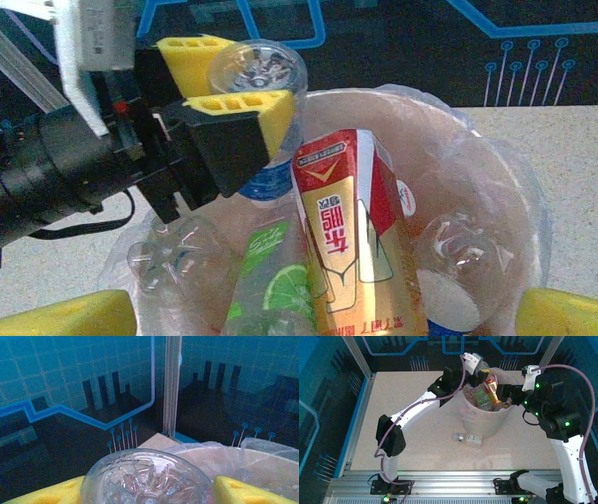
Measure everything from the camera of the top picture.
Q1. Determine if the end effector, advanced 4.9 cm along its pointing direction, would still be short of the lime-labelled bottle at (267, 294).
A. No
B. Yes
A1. B.

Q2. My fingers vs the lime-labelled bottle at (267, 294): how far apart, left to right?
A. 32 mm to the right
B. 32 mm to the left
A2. B.

